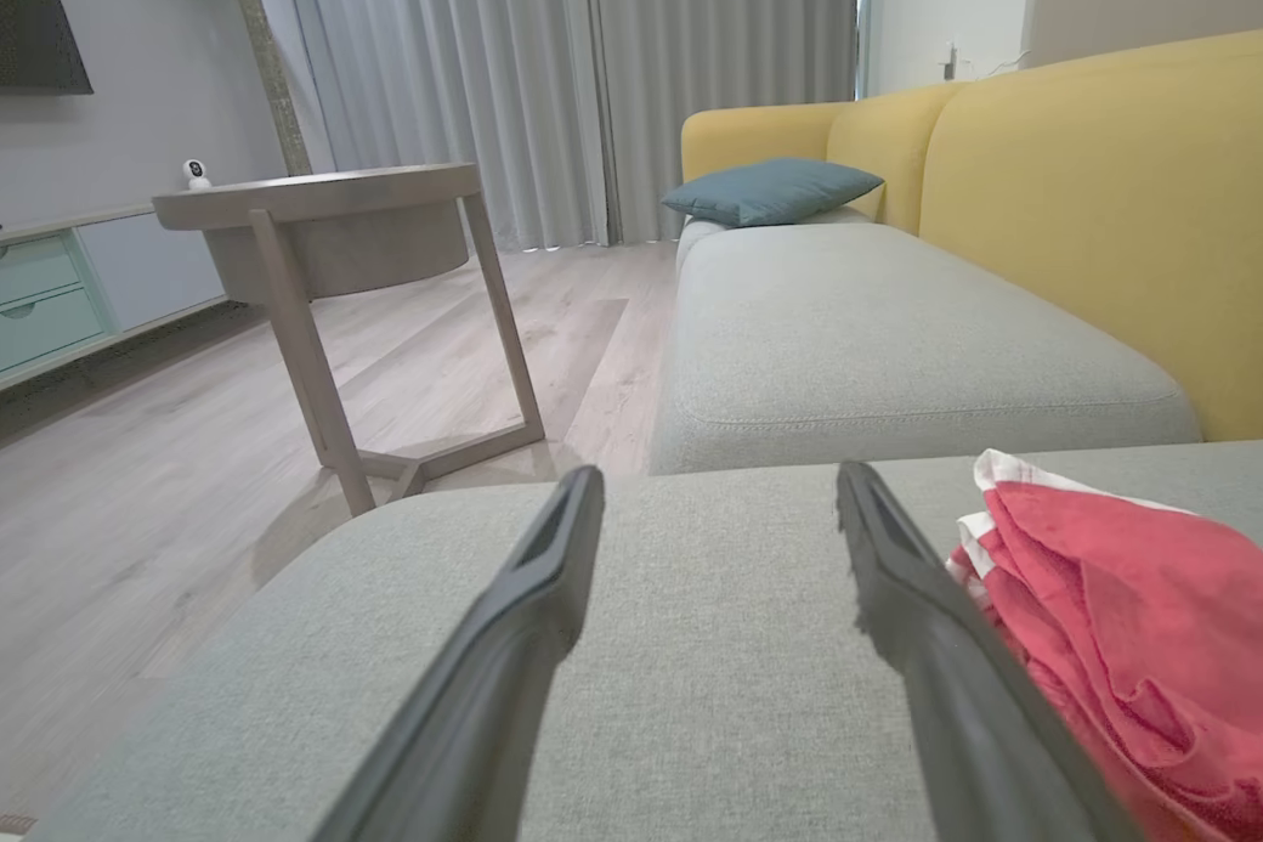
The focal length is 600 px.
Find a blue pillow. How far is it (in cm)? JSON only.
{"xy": [772, 188], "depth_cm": 160.6}
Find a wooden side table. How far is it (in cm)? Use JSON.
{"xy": [327, 210], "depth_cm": 76.3}
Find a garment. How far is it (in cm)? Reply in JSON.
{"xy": [1166, 646], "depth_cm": 19.0}
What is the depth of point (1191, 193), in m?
0.63
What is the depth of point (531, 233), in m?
3.60
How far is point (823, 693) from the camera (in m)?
0.24
